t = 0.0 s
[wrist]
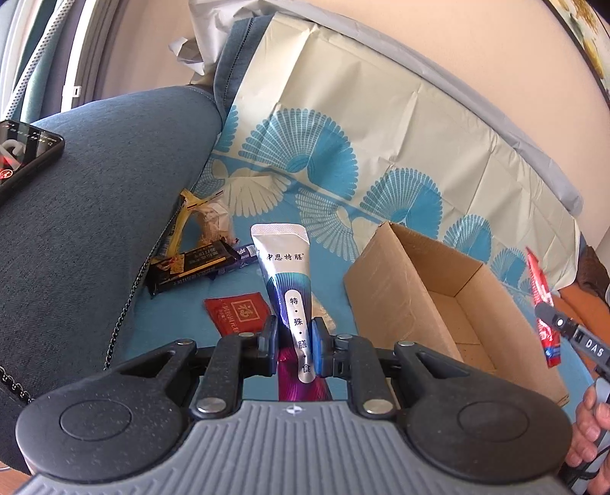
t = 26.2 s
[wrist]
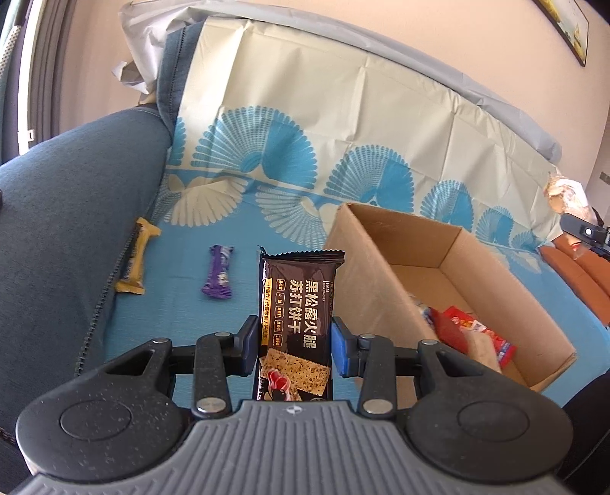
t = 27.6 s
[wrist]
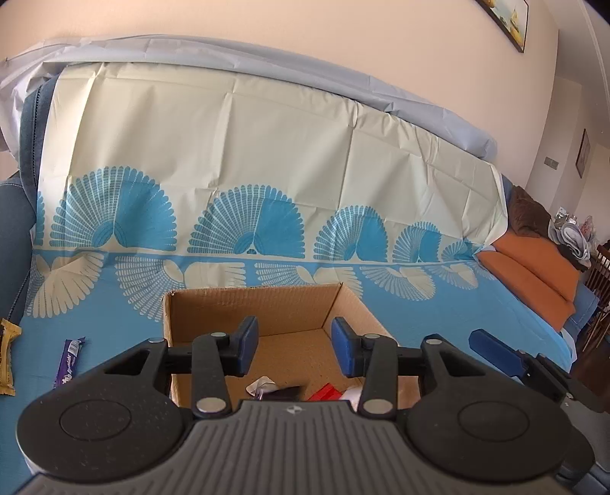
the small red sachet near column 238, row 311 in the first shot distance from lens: 0.322 meters
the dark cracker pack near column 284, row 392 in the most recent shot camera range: 0.364 meters
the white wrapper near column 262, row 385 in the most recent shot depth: 0.358 meters
